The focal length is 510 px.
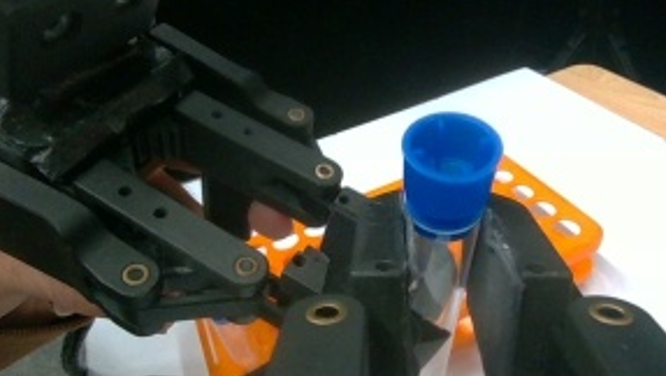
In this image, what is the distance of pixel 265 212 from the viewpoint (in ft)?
0.593

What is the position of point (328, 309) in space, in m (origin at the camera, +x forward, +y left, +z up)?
(0.066, 0.000, -0.016)

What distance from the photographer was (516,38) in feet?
4.735

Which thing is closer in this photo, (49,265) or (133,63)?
(49,265)

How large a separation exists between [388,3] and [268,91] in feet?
3.542

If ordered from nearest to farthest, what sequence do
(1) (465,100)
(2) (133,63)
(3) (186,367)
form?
(2) (133,63), (3) (186,367), (1) (465,100)

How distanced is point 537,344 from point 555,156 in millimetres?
410

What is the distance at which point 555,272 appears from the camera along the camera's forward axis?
0.224ft

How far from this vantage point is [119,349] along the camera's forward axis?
356 mm

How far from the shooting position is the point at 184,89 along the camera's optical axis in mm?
158

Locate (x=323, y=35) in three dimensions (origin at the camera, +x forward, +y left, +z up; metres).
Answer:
(1.107, 0.016, 0.326)

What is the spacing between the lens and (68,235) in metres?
0.118

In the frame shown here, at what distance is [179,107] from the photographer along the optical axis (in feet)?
0.492

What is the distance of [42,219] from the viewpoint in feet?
0.386

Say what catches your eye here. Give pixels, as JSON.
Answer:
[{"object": "blue cap", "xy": [451, 175]}]

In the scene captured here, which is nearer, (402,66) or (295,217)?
(295,217)

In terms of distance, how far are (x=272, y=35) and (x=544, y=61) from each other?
3.044ft
